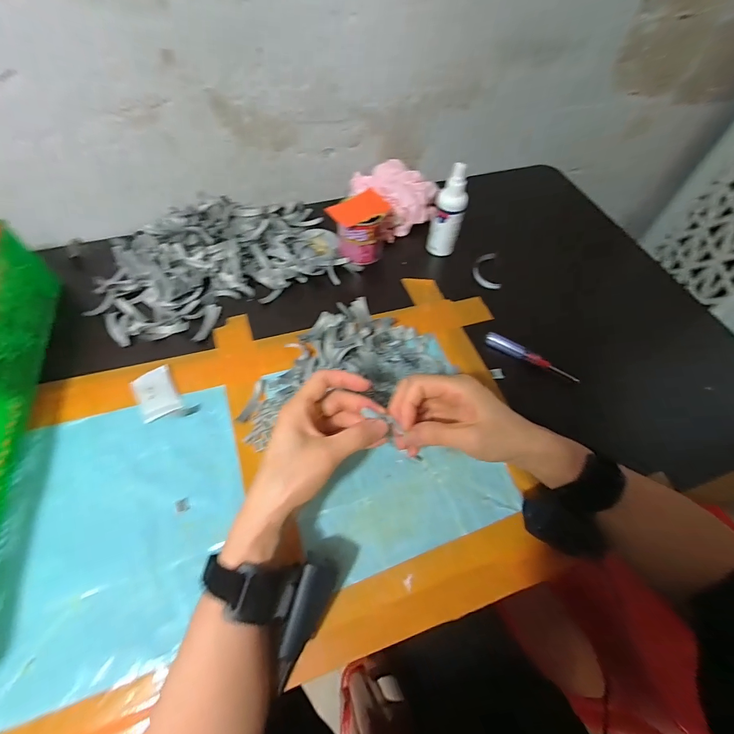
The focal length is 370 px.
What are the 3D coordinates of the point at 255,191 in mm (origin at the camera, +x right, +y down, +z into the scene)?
(-173, -272, 572)

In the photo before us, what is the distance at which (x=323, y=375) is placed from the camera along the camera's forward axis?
0.32 meters

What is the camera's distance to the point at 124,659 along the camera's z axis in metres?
0.29

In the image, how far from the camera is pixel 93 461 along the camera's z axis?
373 millimetres

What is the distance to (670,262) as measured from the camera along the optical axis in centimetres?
78.1

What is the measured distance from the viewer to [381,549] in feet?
1.12

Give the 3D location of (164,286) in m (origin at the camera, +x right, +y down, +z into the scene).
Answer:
(-0.272, -0.107, 0.493)

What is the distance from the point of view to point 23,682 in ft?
0.92

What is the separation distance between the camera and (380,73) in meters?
0.52

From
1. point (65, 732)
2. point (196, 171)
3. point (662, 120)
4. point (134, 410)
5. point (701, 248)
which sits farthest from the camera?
point (662, 120)

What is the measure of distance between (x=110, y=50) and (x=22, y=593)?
544 millimetres

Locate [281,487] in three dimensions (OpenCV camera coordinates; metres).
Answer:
(-0.064, 0.090, 0.276)

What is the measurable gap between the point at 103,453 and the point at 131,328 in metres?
0.16

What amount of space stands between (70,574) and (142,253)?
401 mm

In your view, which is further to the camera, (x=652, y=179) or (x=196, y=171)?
(x=652, y=179)

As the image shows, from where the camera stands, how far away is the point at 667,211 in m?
0.80

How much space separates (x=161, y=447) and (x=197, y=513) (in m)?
0.09

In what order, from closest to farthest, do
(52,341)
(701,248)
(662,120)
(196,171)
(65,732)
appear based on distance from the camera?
(65,732) < (52,341) < (196,171) < (701,248) < (662,120)

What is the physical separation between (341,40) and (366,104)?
8.6 centimetres

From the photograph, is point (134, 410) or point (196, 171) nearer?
point (134, 410)

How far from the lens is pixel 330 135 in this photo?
1.806ft

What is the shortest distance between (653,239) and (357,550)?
36.95 inches

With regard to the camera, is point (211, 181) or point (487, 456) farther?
point (211, 181)
